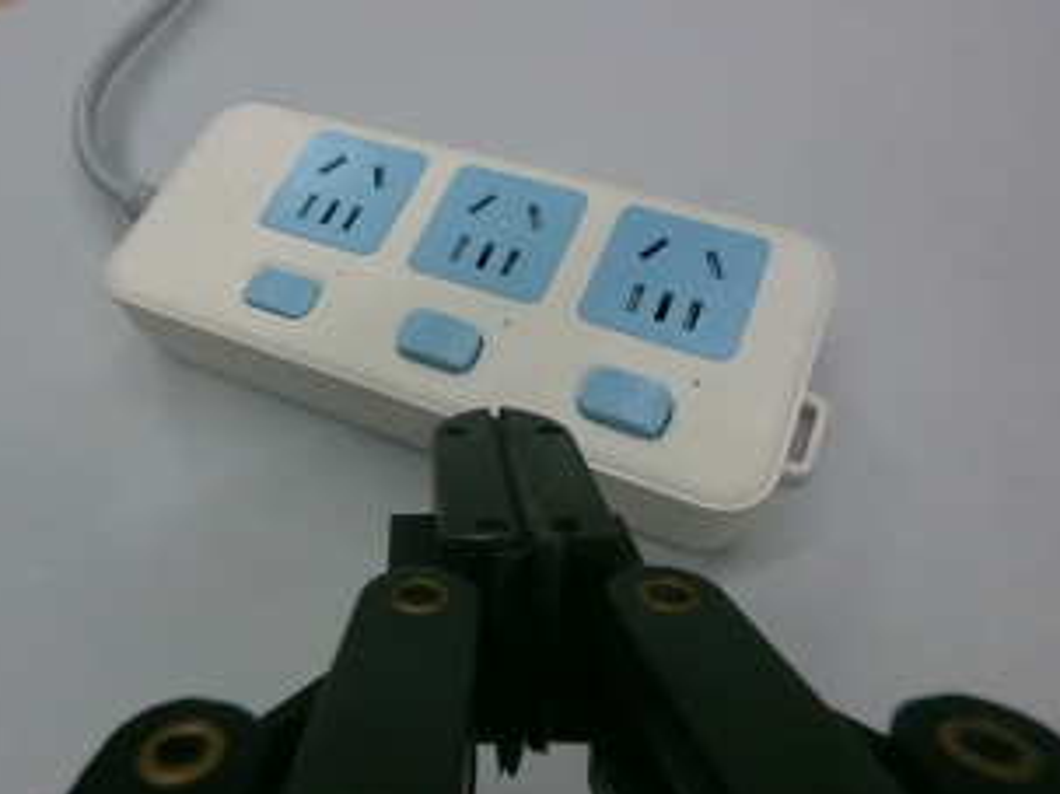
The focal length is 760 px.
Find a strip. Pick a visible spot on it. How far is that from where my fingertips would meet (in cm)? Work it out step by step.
Where the fingertips would meet: pixel (498, 470), depth: about 11.4 cm
Strip: pixel (481, 299), depth: about 17.1 cm
Ahead = object depth - fingertip depth = 17.1 - 11.4 = 5.7 cm
Right of the fingertips: about 0.1 cm
Down from the fingertips: about -3.5 cm
Distance = sqrt(ahead^2 + right^2 + down^2) = sqrt(5.7^2 + 0.1^2 + (-3.5)^2) = 6.7 cm
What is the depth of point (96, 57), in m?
0.256
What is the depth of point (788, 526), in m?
0.171
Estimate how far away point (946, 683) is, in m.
0.153
